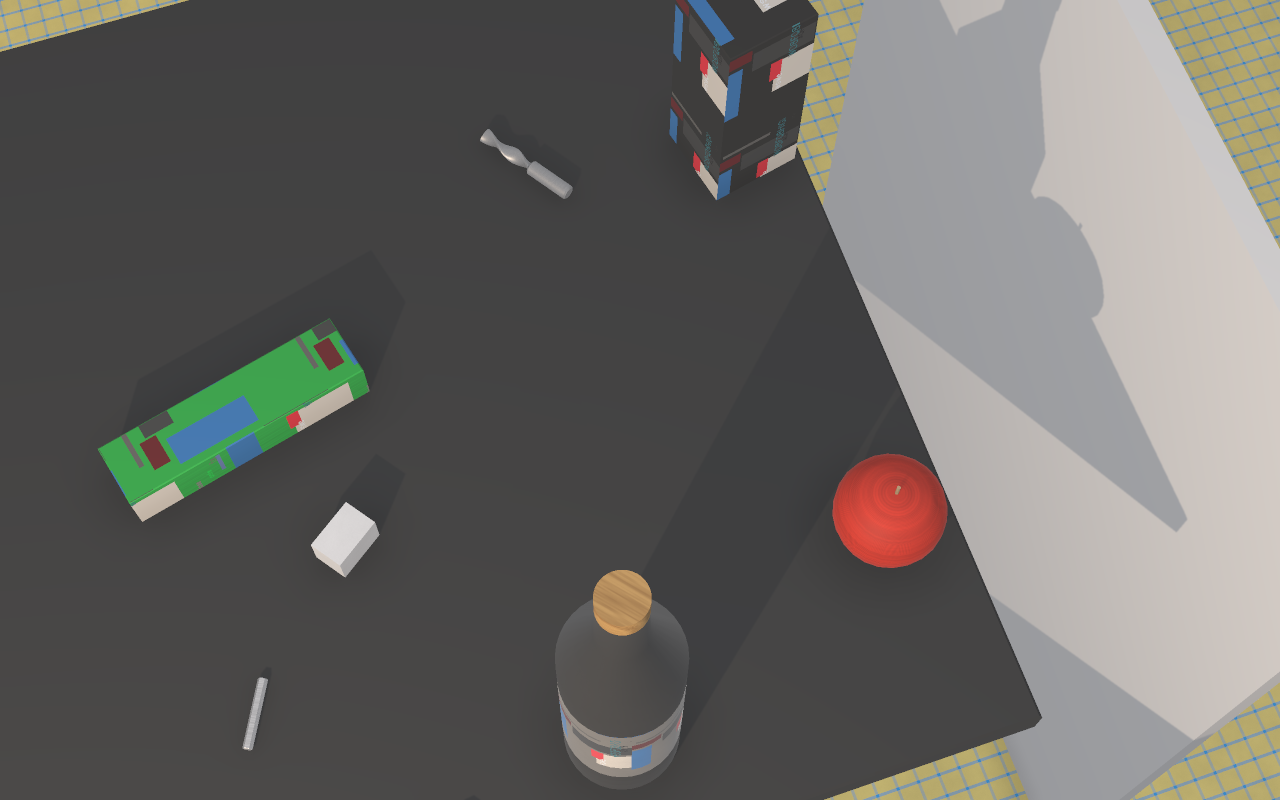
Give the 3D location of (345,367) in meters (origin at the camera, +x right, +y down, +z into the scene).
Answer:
(-0.202, -0.022, 1.306)

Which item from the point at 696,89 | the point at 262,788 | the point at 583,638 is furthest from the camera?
the point at 696,89

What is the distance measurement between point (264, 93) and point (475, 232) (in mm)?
200

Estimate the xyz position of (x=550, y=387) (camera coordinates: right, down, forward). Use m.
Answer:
(-0.063, -0.009, 1.343)

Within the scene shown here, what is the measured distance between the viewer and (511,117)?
56.19 inches

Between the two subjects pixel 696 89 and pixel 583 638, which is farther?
pixel 696 89

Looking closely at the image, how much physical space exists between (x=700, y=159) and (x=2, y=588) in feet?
1.871

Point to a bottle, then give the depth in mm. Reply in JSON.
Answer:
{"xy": [621, 683], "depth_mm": 1037}

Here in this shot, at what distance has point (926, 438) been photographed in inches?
81.50

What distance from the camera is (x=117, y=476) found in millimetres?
1274

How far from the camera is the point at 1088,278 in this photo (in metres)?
1.490

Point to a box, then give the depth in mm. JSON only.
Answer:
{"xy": [739, 86], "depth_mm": 1267}

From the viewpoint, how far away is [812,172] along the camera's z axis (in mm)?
2417

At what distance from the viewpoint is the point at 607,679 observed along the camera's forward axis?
3.401 feet

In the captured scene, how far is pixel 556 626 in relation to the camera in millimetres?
1276

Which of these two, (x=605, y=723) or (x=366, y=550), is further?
(x=366, y=550)

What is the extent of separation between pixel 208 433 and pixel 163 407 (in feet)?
0.217

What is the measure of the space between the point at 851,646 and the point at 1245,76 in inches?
58.58

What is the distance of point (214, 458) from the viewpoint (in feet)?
4.214
